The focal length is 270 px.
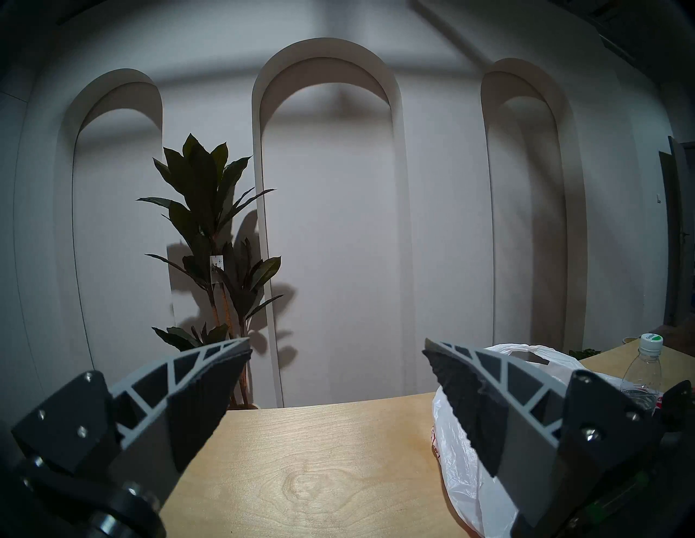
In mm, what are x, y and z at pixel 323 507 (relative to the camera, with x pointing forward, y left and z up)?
(274, 23, -288)

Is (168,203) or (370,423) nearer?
(370,423)

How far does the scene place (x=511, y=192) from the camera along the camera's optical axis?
1661 millimetres

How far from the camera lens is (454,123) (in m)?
1.394

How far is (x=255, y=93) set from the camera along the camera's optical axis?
131.9 cm

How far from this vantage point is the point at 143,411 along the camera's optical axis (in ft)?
0.203

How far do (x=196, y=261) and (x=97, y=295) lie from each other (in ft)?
3.296

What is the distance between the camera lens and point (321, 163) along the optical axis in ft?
5.012

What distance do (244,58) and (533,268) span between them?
221.6 cm

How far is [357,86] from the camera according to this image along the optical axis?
150.7cm

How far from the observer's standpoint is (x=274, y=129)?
148.7 centimetres

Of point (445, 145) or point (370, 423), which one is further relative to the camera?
point (445, 145)

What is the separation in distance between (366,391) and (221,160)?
1.526 m

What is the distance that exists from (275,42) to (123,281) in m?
1.641

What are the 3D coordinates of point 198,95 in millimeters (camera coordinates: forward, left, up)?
(1243, 760, 909)

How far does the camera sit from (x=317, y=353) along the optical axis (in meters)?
1.616

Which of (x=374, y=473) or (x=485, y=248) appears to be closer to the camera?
(x=374, y=473)

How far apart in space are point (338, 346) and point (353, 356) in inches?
4.56

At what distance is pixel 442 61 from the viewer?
4.459ft

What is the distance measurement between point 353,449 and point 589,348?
2.100m

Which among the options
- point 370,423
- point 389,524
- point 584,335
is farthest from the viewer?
point 584,335

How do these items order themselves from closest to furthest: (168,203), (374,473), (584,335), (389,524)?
(389,524) < (374,473) < (168,203) < (584,335)

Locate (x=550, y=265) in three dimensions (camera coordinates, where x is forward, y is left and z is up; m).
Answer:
(1.723, -1.487, 0.013)
